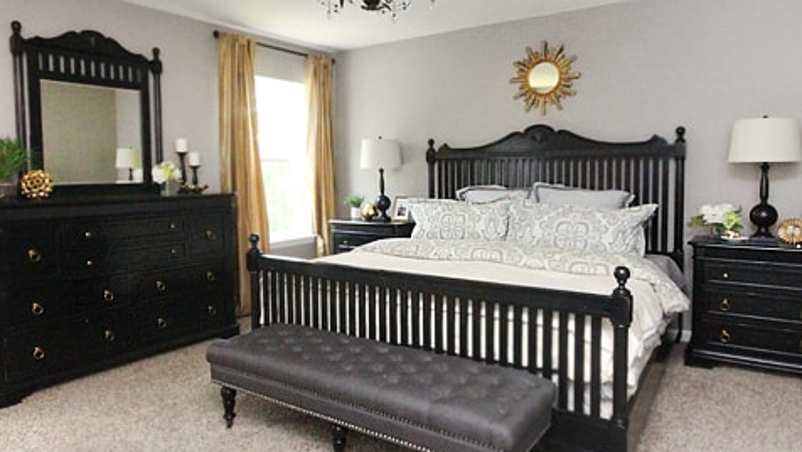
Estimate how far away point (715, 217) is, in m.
3.713
